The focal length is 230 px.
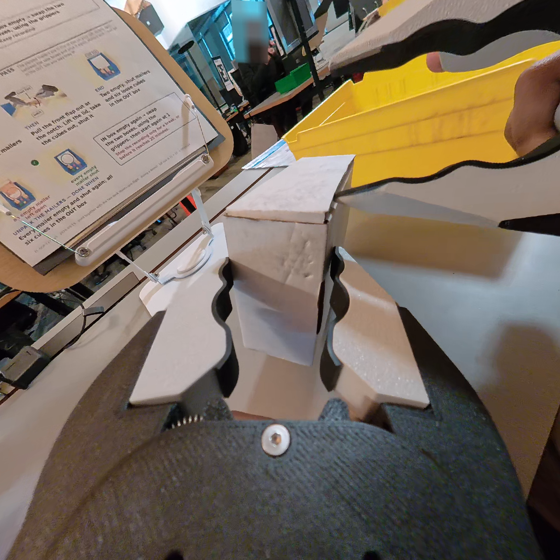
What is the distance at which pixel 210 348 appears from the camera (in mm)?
75

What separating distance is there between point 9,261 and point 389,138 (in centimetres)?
44.4

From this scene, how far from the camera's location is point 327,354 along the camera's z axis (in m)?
0.08

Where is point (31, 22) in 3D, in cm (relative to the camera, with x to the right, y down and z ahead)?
(-28.8, -29.7, 27.2)

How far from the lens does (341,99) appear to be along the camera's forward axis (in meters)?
0.43

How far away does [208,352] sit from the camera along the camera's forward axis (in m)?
0.07

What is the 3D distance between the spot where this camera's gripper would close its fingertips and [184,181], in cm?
23.6

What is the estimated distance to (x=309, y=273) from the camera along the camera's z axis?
0.388ft

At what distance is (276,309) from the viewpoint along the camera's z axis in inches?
5.43

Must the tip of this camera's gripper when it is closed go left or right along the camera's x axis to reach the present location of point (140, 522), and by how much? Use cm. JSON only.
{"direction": "left", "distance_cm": 2.4}

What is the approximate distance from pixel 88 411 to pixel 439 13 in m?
0.15

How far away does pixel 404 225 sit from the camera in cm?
26.7

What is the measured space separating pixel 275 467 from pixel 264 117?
9.902 ft

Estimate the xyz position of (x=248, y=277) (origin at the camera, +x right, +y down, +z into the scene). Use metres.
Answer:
(-0.018, -0.002, 0.132)

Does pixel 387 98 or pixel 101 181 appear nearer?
pixel 101 181

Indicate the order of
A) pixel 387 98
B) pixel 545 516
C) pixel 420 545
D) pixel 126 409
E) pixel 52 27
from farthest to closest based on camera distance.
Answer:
pixel 387 98 > pixel 52 27 > pixel 545 516 > pixel 126 409 > pixel 420 545

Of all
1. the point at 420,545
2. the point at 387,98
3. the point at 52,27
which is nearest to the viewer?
the point at 420,545

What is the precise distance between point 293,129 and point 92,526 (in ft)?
1.46

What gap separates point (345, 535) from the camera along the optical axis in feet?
0.13

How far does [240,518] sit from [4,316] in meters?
2.06

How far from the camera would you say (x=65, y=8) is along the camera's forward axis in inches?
11.19

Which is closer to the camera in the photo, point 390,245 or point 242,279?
point 242,279

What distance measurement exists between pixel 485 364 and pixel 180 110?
42.9 cm

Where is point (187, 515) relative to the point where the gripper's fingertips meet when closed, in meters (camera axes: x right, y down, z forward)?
(-0.016, 0.055, -0.112)

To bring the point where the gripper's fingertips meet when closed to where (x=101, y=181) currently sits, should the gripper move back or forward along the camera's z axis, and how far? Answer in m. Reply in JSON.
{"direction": "forward", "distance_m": 0.128}

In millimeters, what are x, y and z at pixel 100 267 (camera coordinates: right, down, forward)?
(-2560, -177, 3351)

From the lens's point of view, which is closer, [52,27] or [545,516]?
[545,516]
